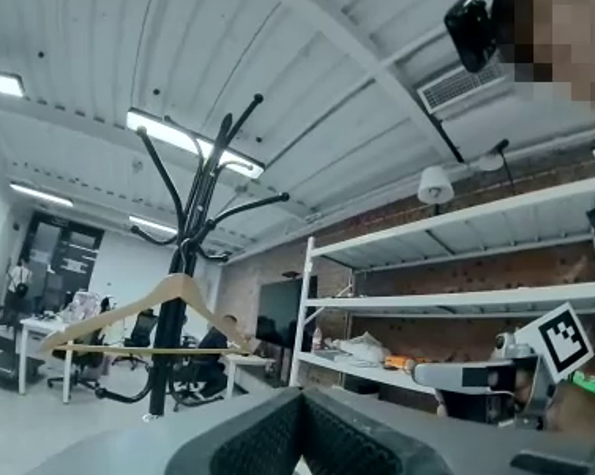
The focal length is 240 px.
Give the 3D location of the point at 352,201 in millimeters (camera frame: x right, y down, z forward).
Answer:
(616, -414, 2665)

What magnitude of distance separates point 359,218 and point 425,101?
58.41 inches

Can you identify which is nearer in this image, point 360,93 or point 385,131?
point 360,93

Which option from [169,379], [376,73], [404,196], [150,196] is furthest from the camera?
[150,196]

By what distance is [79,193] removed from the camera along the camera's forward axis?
3.308 metres

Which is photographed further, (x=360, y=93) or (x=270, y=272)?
(x=270, y=272)

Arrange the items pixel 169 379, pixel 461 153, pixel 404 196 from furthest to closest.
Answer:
1. pixel 404 196
2. pixel 461 153
3. pixel 169 379

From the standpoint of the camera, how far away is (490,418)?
0.188m

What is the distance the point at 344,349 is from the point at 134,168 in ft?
11.091

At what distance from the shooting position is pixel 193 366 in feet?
8.135

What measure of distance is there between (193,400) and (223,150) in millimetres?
3246

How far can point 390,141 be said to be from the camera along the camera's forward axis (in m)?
2.071

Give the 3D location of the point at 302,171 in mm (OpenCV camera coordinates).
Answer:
(54, -756, 2714)

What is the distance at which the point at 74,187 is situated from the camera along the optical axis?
327.3cm

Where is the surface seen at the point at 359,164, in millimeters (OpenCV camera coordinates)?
(638, -767, 2461)

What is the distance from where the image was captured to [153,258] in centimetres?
481.4

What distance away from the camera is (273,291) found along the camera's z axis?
2742mm

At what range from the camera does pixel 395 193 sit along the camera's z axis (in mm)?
2284

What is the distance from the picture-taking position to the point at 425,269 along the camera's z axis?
1.794 metres

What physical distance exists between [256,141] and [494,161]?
6.496ft

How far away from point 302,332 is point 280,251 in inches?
84.31

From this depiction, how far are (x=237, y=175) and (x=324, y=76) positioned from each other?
5.303ft

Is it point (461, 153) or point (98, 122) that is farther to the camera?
point (98, 122)
